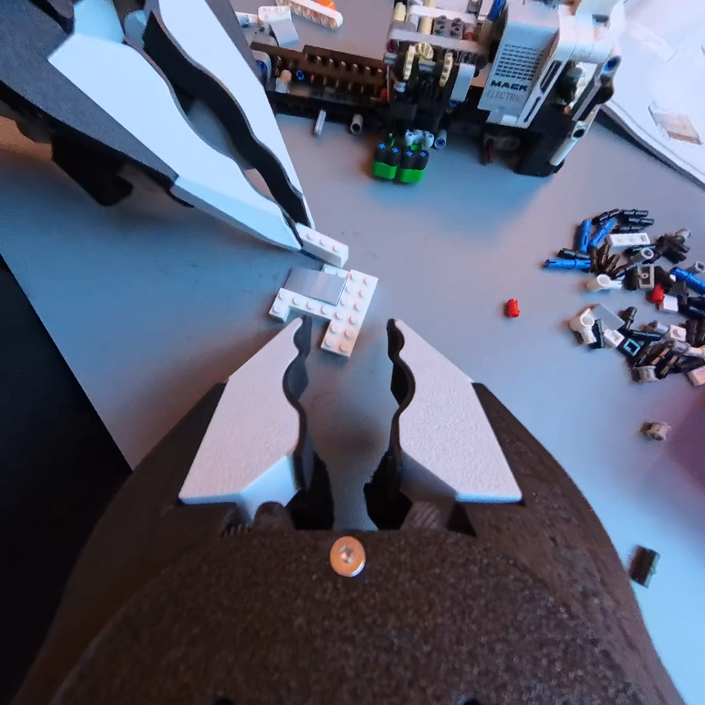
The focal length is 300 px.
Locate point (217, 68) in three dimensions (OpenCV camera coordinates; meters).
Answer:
(-0.054, -0.113, 0.118)

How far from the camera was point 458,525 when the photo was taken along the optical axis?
0.212 feet

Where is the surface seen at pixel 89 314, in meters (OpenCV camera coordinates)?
(-0.141, -0.021, 0.158)

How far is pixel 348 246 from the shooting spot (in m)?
0.18

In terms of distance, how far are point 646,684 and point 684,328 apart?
199mm

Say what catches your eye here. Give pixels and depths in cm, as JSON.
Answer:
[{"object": "assembly", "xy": [355, 304], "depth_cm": 16.0}, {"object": "part-built truck model", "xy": [458, 75], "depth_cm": 15.3}]

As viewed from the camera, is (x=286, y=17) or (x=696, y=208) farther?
(x=286, y=17)

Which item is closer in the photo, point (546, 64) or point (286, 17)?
point (546, 64)

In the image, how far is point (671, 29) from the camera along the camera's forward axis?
0.22 m

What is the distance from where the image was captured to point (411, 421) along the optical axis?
0.263 feet

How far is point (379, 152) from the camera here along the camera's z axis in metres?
0.17

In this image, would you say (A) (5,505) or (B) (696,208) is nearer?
(A) (5,505)

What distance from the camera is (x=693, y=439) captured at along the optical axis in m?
0.15

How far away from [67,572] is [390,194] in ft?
0.82

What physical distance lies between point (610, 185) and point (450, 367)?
20.5 cm

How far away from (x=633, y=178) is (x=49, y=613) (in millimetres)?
399

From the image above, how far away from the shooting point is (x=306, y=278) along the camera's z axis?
0.17 meters

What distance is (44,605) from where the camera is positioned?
4.95 inches
